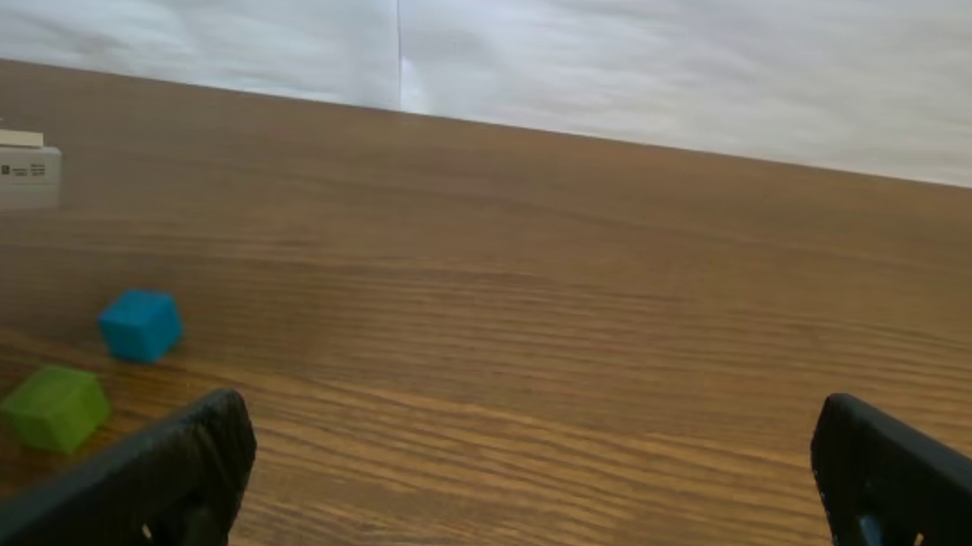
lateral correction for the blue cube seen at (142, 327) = Left
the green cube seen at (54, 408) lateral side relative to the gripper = Left
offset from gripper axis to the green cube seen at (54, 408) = Left 21.2 cm / down 11.3 cm
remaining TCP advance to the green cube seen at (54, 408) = 11.4 cm
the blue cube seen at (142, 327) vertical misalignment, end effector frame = Down 11.5 cm
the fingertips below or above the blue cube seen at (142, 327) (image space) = Below
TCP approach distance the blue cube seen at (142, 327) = 17.6 cm
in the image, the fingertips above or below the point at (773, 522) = Above
